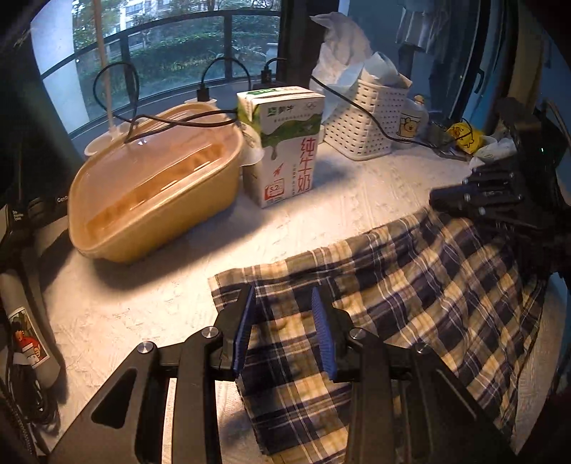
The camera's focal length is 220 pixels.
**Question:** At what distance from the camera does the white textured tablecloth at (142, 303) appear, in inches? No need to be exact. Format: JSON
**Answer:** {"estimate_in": 6}

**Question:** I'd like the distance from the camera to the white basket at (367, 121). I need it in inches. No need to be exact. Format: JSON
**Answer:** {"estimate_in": 9}

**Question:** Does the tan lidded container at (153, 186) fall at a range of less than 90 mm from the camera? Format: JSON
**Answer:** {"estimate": false}

